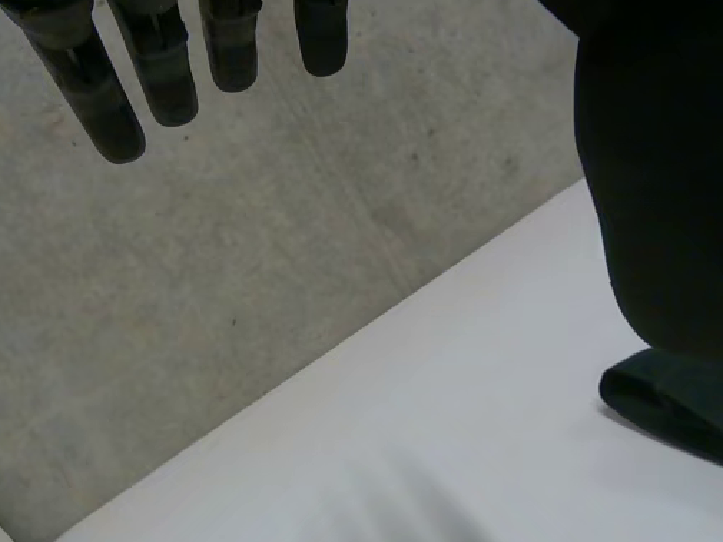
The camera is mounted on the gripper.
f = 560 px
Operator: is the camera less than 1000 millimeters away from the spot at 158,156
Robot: Yes
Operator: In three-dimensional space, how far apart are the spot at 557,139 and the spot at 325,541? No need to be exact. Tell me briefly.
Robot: About 606 millimeters.
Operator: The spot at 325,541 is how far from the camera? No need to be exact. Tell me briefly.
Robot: 436 millimeters, roughly.
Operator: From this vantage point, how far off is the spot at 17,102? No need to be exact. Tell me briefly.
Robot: 604 millimeters from the camera.
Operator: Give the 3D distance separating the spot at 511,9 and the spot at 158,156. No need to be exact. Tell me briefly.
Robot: About 492 millimeters.
